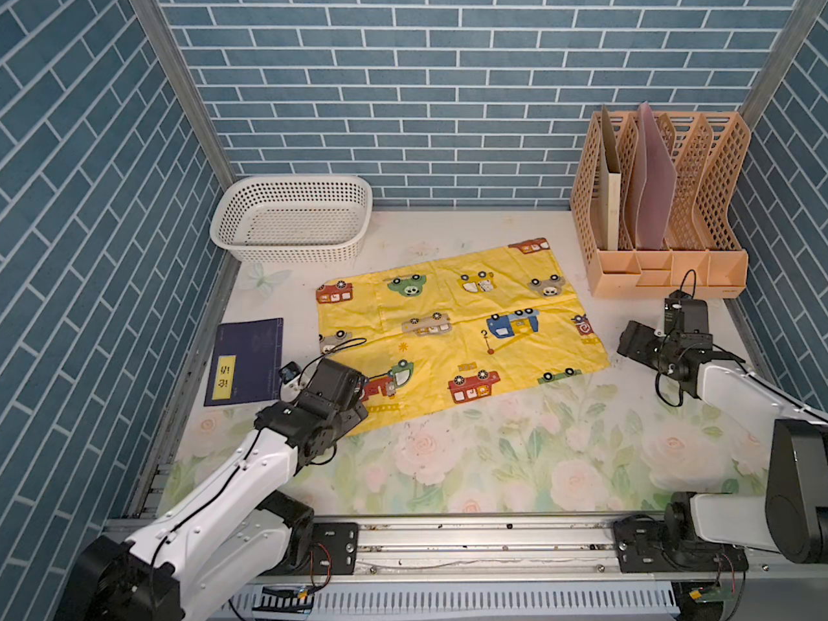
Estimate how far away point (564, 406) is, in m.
0.906
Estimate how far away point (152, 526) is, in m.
0.449
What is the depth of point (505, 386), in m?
0.927
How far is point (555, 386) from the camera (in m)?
0.934
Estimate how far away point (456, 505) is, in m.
0.795
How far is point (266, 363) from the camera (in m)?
0.952
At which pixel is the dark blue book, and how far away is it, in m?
(243, 369), 0.939 m
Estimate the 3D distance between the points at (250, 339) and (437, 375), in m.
0.397
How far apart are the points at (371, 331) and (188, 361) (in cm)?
39.7
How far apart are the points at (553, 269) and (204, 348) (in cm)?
78.3
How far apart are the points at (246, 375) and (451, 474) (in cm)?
43.8
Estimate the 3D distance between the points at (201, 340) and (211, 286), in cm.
14.1
